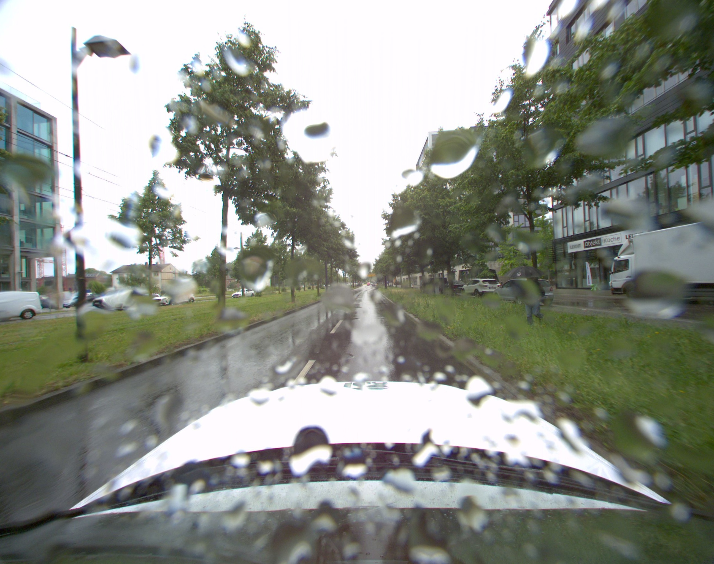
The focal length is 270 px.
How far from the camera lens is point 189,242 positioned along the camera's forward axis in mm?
23653

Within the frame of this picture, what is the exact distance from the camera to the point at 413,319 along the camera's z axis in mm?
12654

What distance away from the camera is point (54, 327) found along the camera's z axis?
1133cm

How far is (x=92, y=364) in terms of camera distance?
479 centimetres

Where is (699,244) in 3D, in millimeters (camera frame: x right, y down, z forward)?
(14170, -1476, 11209)

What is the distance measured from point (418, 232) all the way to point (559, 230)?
16.9 m

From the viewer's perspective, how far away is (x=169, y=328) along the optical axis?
9573mm

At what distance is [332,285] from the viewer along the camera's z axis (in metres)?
40.1

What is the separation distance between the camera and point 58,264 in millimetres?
34587

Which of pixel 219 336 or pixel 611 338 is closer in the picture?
pixel 611 338

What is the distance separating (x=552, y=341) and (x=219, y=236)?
1041 centimetres

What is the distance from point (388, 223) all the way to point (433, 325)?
12.0 m

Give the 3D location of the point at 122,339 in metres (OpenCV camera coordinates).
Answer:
(-6.76, 1.65, 7.55)

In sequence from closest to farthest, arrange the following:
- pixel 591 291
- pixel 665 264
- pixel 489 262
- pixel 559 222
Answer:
pixel 665 264 → pixel 591 291 → pixel 559 222 → pixel 489 262

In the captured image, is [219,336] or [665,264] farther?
[665,264]

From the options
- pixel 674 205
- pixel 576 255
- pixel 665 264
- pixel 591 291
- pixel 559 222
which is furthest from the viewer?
pixel 559 222

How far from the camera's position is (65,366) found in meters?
4.79

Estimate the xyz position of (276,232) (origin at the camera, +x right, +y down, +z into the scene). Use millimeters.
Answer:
(-6470, -3583, 20296)

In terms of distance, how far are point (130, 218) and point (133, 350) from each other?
1784cm

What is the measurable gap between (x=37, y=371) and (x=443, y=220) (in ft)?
62.0

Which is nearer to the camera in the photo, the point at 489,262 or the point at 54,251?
the point at 54,251

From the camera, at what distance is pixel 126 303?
953 inches

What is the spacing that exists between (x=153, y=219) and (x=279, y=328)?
1700cm
